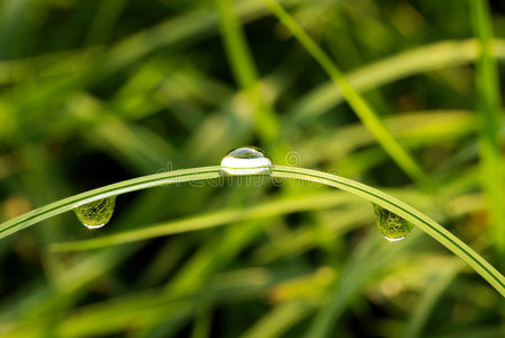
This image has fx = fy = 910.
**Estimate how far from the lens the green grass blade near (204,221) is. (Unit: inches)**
3.5 inches

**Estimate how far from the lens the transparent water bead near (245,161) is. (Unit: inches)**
2.6 inches

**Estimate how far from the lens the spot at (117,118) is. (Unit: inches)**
4.6 inches

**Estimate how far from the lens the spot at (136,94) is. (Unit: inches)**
4.6 inches

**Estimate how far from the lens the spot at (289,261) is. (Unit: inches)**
4.0 inches

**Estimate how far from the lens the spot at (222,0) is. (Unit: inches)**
3.7 inches

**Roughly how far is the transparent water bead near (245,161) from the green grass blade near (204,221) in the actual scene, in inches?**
0.9 inches

